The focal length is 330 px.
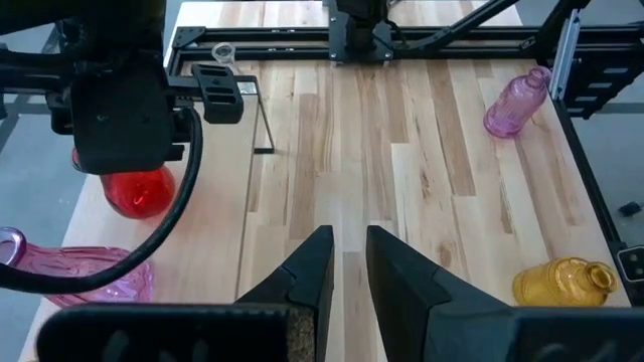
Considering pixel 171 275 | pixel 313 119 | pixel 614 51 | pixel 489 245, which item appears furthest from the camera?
pixel 614 51

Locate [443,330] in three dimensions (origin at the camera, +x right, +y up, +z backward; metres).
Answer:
(0.020, -0.025, -0.055)

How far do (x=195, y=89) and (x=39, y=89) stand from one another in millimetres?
96

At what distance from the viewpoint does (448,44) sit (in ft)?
2.208

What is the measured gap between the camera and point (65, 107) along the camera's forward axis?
20.8 cm

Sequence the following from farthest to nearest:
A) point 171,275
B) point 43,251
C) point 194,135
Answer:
point 171,275
point 43,251
point 194,135

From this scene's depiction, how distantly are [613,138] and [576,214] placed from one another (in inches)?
59.28

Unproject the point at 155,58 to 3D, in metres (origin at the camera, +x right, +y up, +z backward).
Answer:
(-0.107, 0.079, -0.205)

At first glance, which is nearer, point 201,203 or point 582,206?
point 201,203

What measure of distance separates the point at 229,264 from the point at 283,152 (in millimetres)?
272

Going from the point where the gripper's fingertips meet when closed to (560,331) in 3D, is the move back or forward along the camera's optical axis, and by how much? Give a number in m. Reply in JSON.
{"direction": "back", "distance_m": 0.073}

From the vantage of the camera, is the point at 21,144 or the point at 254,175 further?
the point at 21,144

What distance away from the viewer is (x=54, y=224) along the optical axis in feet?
4.609

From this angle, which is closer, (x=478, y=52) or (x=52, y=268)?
(x=52, y=268)

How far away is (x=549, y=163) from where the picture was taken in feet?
1.830

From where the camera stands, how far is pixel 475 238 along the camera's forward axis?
0.500m

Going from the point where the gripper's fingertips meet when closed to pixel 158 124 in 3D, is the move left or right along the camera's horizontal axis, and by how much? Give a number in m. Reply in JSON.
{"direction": "left", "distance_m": 0.110}

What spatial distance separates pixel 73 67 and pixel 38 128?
76.80 inches

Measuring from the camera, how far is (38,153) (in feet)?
5.134

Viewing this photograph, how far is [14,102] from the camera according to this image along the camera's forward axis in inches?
67.27

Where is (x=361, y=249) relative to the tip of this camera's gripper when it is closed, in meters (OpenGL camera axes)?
(0.047, -0.081, -0.386)

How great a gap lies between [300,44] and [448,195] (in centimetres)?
42.3

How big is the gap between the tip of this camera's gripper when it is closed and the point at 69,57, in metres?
0.194

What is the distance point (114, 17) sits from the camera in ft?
0.570

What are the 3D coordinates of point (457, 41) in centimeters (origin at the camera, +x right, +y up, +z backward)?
(28.0, 29.9, -68.0)

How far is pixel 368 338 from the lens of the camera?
1.449 ft

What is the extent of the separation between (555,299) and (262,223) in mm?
405
